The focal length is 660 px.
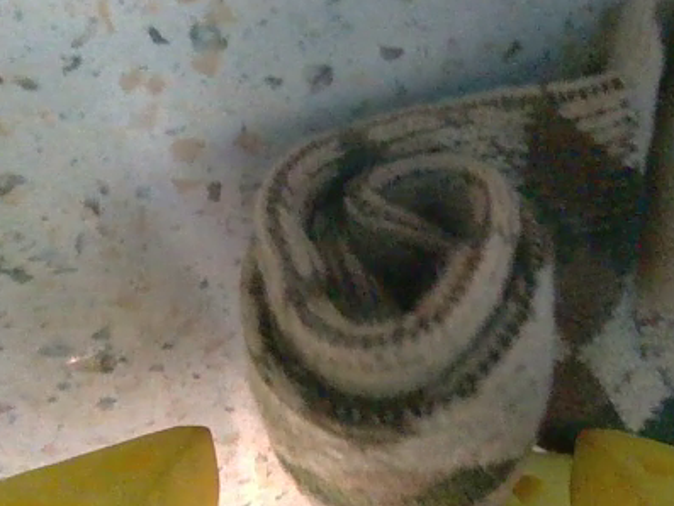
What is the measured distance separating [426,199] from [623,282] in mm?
38

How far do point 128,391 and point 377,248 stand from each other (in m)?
0.049

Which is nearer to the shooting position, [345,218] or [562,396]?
[345,218]

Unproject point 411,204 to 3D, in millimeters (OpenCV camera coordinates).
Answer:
(9, -6, 78)

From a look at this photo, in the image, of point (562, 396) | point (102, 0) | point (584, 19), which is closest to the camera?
point (102, 0)

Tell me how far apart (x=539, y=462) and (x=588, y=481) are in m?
0.027

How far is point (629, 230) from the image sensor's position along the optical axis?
8.9 cm

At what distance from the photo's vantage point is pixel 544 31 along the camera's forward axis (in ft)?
0.273

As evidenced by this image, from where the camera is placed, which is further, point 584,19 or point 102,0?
point 584,19

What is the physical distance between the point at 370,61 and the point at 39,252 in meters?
0.046

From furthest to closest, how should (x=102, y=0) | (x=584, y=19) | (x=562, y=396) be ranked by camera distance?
1. (x=562, y=396)
2. (x=584, y=19)
3. (x=102, y=0)

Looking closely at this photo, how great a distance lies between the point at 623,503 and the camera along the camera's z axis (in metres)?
0.072

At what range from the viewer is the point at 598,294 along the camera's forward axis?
9.4 centimetres

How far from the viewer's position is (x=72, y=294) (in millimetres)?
87

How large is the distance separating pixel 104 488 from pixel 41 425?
0.109ft

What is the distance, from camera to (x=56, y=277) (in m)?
0.085

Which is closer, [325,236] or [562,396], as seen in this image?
[325,236]

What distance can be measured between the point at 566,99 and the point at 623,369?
5.0 cm

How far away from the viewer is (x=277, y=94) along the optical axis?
77 mm

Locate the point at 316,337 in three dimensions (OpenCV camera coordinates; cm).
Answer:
(-0.2, 0.9, 7.4)

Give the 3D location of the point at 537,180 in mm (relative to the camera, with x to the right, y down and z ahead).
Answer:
(26, -9, 82)

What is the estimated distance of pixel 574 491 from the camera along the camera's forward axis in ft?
0.297

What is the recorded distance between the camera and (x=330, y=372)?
7.4cm
